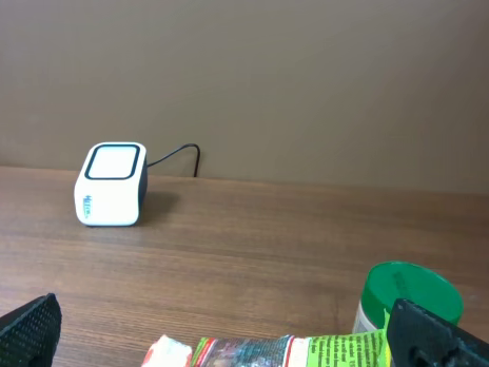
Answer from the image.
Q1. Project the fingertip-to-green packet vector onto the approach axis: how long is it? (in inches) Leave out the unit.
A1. 3.3

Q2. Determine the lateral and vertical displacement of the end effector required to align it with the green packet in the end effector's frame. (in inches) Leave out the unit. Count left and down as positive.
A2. [-3.1, 4.6]

